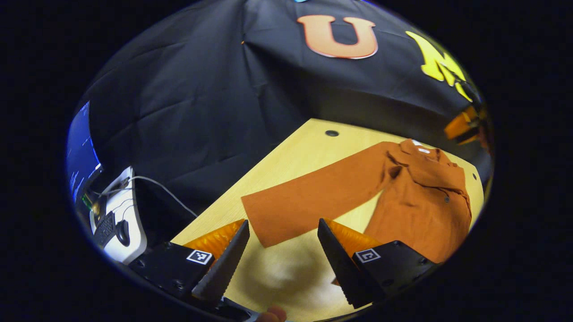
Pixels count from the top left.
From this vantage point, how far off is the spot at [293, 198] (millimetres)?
Around 269 mm

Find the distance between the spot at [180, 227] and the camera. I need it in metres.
Around 0.658 m

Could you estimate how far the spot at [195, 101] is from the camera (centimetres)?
Around 41.4 cm

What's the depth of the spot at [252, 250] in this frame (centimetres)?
Around 18.5 cm

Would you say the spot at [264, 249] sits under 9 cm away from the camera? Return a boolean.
False

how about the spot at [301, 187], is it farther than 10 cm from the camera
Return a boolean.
True

